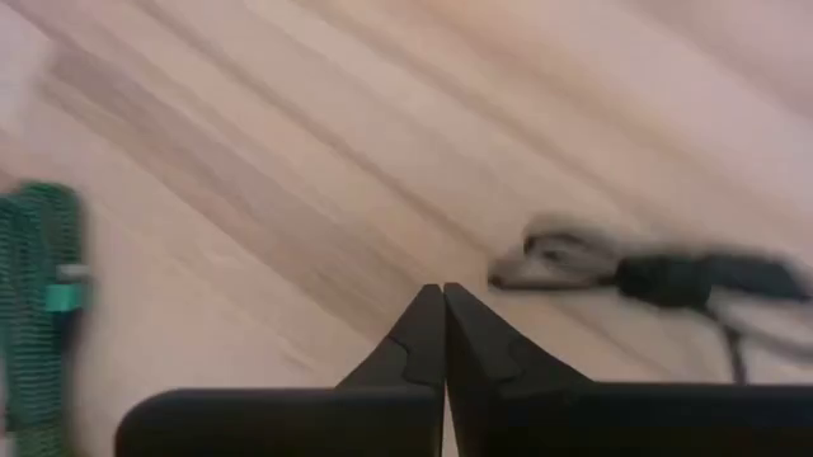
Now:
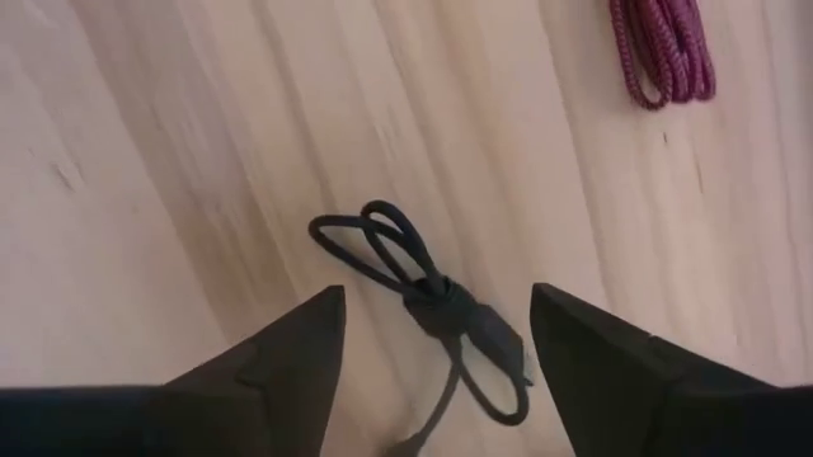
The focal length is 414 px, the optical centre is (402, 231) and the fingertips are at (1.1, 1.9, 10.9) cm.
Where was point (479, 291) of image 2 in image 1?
[693, 249]
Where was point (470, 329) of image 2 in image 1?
[714, 280]
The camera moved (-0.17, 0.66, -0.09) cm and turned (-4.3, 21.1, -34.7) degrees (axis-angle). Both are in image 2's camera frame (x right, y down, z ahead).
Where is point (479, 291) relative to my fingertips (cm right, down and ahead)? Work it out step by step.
In image 1: (693, 249)
Lens distortion: small, but the shift is too small to rely on once the turn is undone
Estimated depth: about 16.3 cm
Right of the camera = (x - centre x) * depth / focal length = (479 - 402) * 16.3 / 414 = 3.0 cm
Down from the camera = (y - centre y) * depth / focal length = (291 - 231) * 16.3 / 414 = 2.4 cm
Offset = (right, down, depth) - fingertips = (3.0, 2.4, 16.3) - (1.1, 1.9, 10.9) = (1.9, 0.5, 5.4) cm
Would the fingertips close on that exact spot? no
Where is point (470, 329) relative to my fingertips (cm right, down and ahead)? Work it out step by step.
In image 1: (714, 280)
Lens distortion: small, but the shift is too small to rely on once the turn is undone
Estimated depth: about 15.8 cm
Right of the camera = (x - centre x) * depth / focal length = (470 - 402) * 15.8 / 414 = 2.6 cm
Down from the camera = (y - centre y) * depth / focal length = (329 - 231) * 15.8 / 414 = 3.7 cm
Offset = (right, down, depth) - fingertips = (2.6, 3.7, 15.8) - (1.1, 1.9, 10.9) = (1.5, 1.8, 4.9) cm
Would the fingertips close on that exact spot? no
